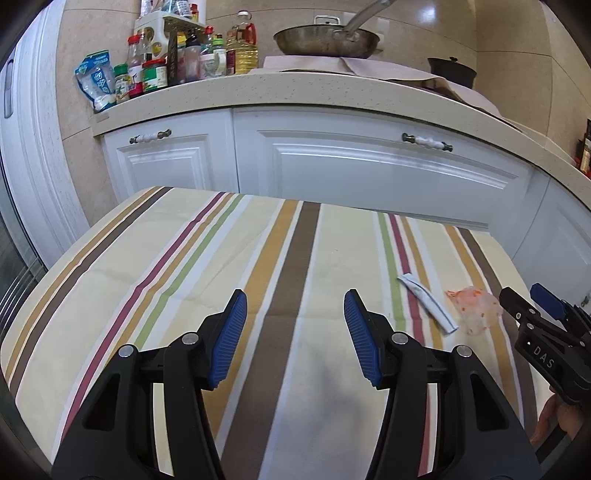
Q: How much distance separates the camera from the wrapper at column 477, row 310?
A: Approximately 199 mm.
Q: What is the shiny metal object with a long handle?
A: It is a metal pan on the counter.
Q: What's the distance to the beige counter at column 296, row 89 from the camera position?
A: 338 mm, roughly.
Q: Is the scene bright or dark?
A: Bright
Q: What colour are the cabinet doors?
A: White
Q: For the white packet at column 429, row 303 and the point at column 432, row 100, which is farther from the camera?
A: The point at column 432, row 100 sits farther back.
